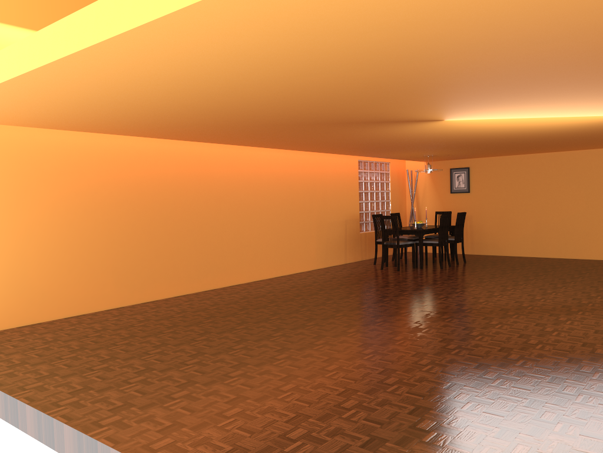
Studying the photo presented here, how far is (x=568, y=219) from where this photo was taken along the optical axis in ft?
27.4

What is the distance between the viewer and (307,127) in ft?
15.8

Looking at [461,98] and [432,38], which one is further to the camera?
[461,98]

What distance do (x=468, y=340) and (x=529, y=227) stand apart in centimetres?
566

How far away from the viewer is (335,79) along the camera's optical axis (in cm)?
292

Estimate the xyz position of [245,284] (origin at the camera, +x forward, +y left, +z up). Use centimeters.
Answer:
(674, 73, -74)

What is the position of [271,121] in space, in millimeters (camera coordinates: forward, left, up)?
(4354, 253, 876)

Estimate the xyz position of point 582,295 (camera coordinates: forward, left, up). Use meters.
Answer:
(5.34, -2.88, -0.70)

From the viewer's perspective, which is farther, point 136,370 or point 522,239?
point 522,239

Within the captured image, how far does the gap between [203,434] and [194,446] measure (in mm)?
115

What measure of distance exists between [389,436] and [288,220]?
5.30 metres

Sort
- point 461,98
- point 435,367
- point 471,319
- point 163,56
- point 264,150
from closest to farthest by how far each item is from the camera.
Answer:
point 163,56
point 435,367
point 461,98
point 471,319
point 264,150

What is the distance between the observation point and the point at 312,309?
5.01m

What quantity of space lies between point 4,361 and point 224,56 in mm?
2683

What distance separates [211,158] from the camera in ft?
20.8

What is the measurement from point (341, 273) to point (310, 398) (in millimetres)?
4673

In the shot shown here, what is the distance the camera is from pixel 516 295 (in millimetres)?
5445

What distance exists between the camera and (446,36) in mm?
2199

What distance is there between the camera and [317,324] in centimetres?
442

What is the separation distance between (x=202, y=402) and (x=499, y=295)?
377 centimetres

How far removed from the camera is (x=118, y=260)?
17.7 ft

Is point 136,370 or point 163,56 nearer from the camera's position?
point 163,56

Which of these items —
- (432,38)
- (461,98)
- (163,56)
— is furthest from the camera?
(461,98)
